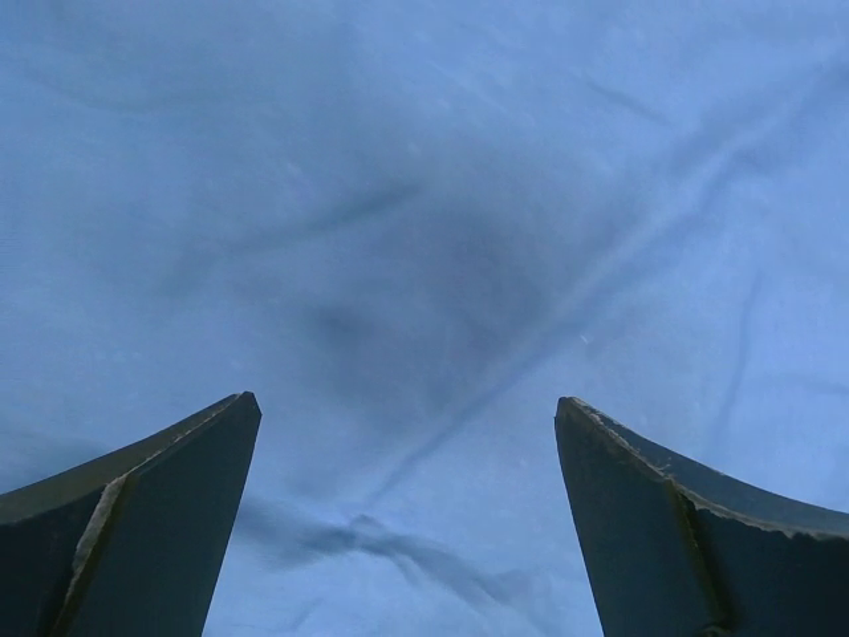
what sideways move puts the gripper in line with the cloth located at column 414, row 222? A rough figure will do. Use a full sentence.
The left/right displacement of the cloth located at column 414, row 222 relative to the tool tip is 2 mm right.

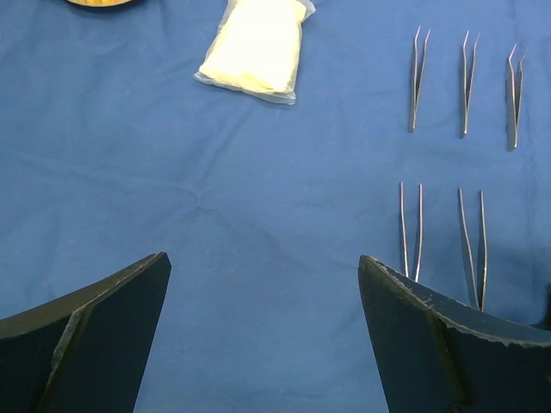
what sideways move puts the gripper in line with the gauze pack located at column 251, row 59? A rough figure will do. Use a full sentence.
The left/right displacement of the gauze pack located at column 251, row 59 relative to the tool tip is 16 mm left.

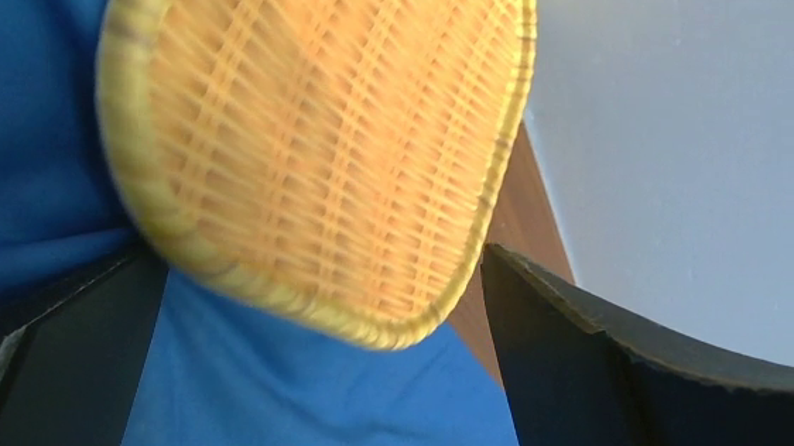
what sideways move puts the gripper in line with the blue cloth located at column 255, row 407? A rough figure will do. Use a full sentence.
The left/right displacement of the blue cloth located at column 255, row 407 relative to the tool tip is 24 mm left.

